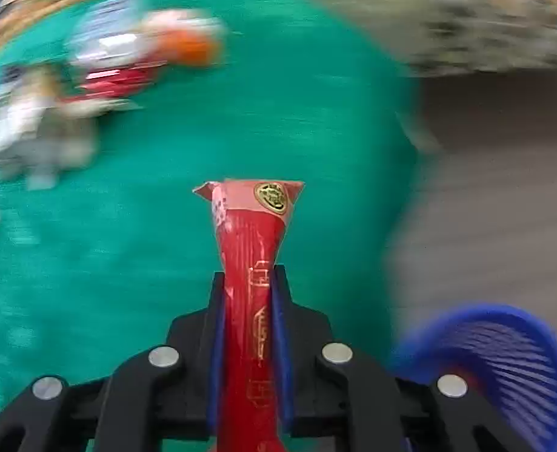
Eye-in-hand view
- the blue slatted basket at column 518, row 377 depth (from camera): 409 millimetres.
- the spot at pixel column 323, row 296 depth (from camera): 207 millimetres.
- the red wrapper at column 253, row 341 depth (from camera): 106 millimetres.
